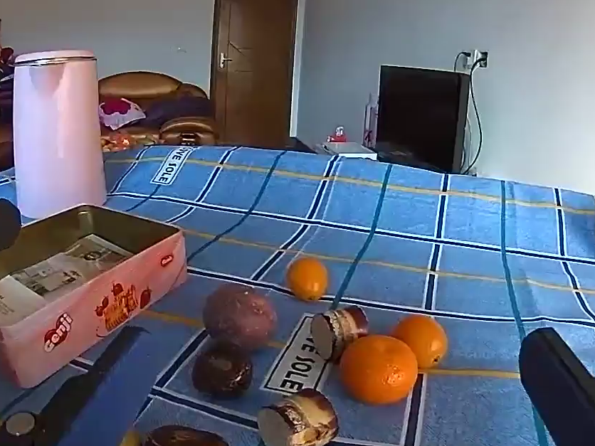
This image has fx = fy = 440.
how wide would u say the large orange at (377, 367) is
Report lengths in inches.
About 1.8 in.
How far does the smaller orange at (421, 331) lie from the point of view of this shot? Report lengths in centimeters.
About 28.2 cm.
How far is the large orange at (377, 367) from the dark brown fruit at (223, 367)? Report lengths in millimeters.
About 91 mm.
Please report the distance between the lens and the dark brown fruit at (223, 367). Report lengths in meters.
About 0.241 m.
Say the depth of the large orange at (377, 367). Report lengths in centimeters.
About 24.1 cm.
